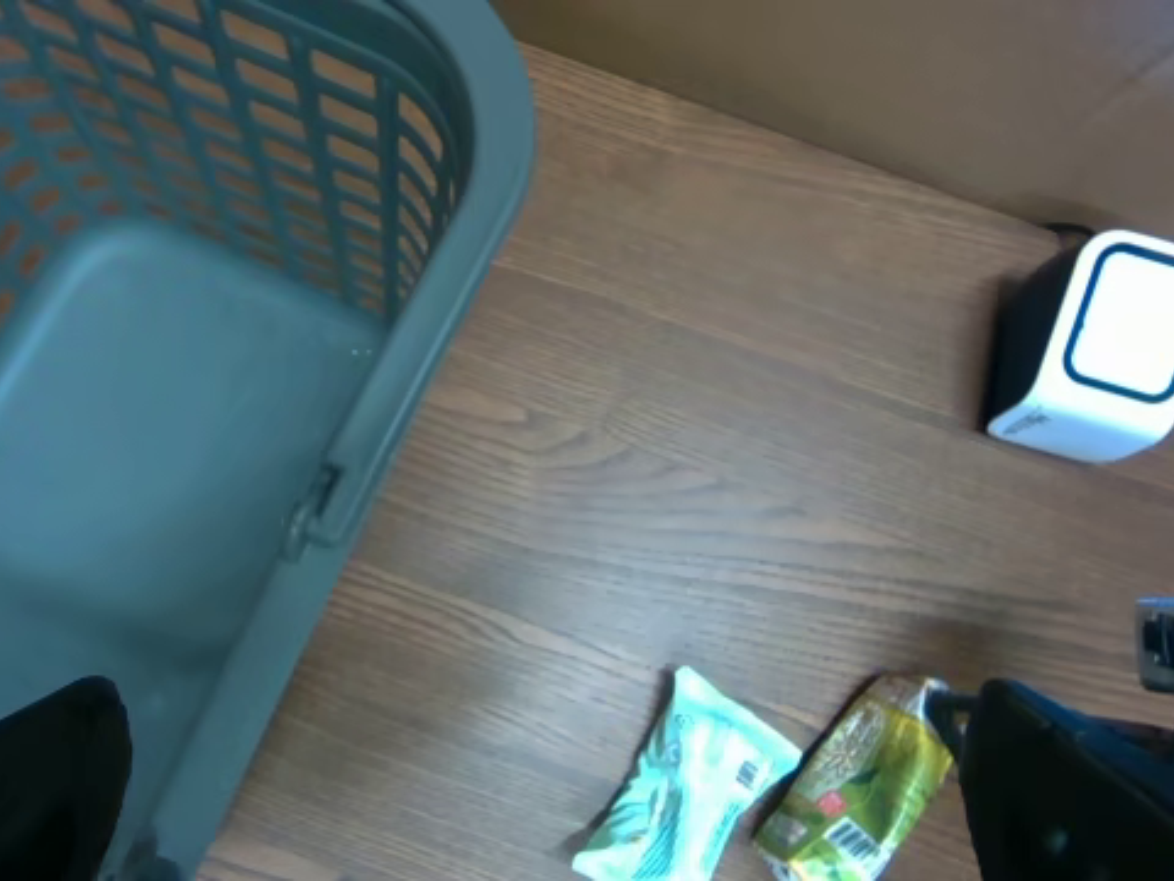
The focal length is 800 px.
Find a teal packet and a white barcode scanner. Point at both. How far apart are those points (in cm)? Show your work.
Teal packet: pixel (715, 757), depth: about 43.7 cm
White barcode scanner: pixel (1106, 319), depth: about 46.5 cm
Difference in the image plane: about 34.3 cm
Depth difference = 46.5 - 43.7 = 2.8 cm
Total distance = sqrt(difference in the image plane^2 + depth difference^2) = sqrt(34.3^2 + 2.8^2) = 34.4 cm
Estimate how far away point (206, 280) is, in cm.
49.0
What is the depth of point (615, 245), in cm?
53.3
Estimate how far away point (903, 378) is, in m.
0.529
